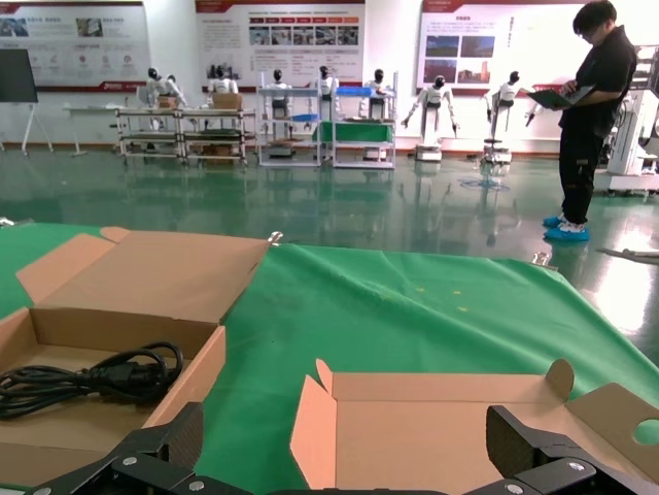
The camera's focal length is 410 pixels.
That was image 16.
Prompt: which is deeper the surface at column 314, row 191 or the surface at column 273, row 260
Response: the surface at column 314, row 191

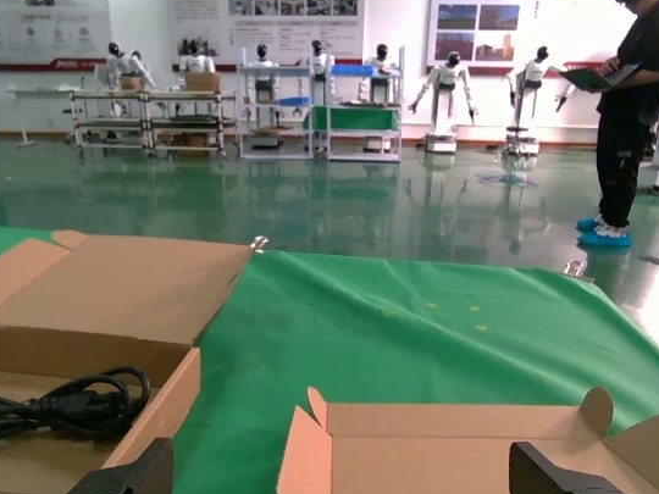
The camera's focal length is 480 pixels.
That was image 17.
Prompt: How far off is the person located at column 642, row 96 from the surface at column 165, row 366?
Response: roughly 2.92 meters

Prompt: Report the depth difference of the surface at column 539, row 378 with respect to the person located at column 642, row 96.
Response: roughly -2.04 meters

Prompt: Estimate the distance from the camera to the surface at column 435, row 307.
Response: roughly 0.67 meters

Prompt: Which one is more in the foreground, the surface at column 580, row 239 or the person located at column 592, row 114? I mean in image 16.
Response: the person located at column 592, row 114

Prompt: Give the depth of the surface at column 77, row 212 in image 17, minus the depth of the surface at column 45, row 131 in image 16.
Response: -2.24 meters

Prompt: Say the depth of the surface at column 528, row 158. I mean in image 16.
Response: roughly 5.62 meters

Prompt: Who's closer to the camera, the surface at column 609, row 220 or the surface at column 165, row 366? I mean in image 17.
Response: the surface at column 165, row 366

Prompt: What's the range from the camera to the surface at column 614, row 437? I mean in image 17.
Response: roughly 0.42 meters

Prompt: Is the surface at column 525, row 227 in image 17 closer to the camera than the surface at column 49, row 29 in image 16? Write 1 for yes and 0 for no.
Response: 1

